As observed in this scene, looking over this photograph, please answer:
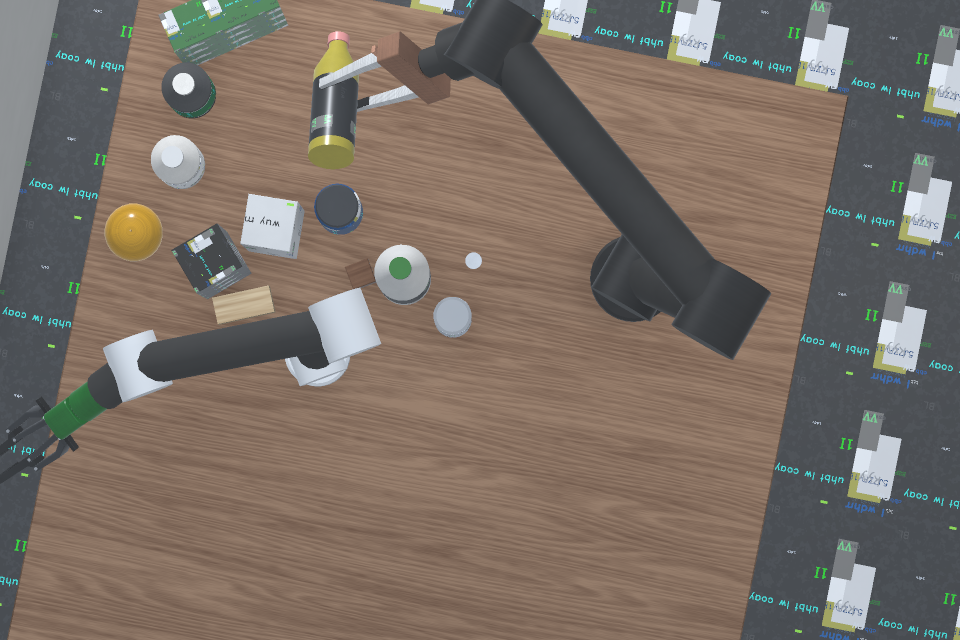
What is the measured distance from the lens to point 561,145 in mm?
4617

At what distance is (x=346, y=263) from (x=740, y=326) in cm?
68.0

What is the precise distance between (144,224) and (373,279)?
333mm

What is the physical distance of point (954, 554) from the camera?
18.834 feet

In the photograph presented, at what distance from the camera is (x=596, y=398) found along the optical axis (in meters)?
4.98

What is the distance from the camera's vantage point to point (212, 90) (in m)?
4.93

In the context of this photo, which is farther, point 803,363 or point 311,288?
point 803,363

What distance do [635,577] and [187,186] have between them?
84.9 centimetres

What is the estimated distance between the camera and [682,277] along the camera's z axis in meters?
4.59

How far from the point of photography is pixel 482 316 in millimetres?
4988

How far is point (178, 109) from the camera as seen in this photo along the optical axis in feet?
16.05

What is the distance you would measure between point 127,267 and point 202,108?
26.0 cm

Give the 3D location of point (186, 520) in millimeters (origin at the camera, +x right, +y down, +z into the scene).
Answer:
(-419, 287, 4977)

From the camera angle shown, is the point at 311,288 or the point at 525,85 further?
the point at 311,288

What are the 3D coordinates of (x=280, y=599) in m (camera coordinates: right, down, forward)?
(-0.285, 0.399, 4.973)

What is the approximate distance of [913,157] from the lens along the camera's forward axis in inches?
226.92

